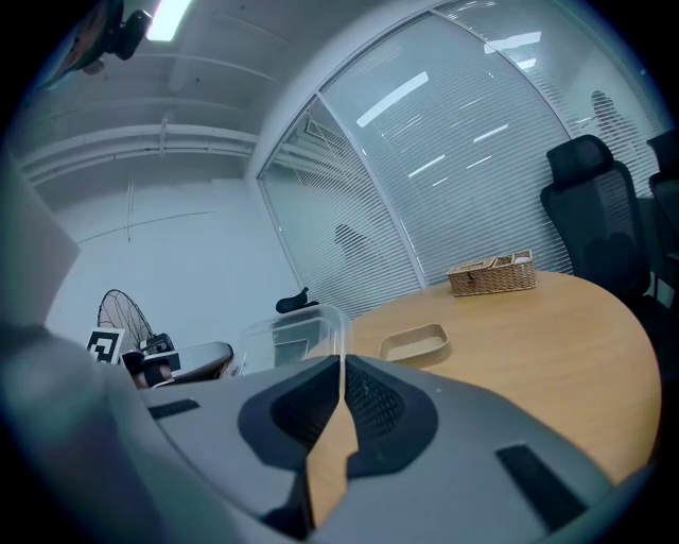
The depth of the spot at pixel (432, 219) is 0.762 metres.
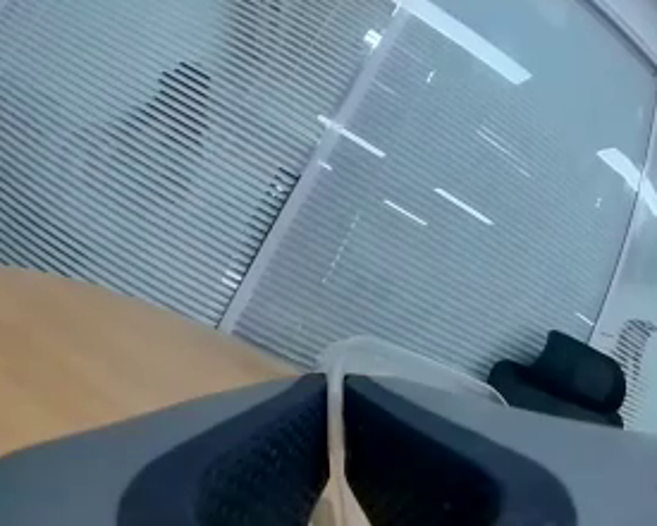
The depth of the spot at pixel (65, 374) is 0.386 metres.
